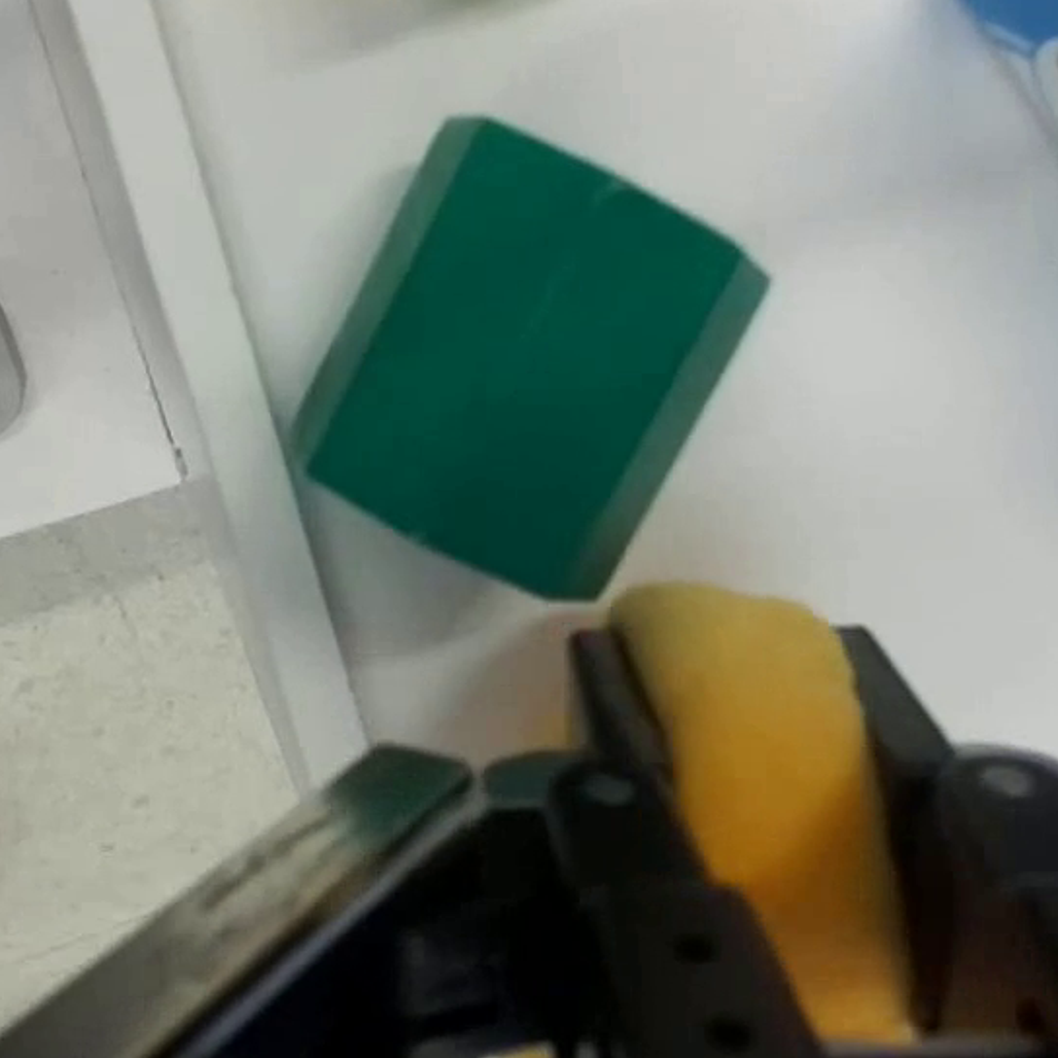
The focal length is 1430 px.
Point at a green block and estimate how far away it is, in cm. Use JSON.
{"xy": [559, 300], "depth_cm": 13.8}
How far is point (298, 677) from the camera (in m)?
0.176
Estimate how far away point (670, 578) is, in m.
0.190
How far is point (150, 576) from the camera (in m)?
0.961
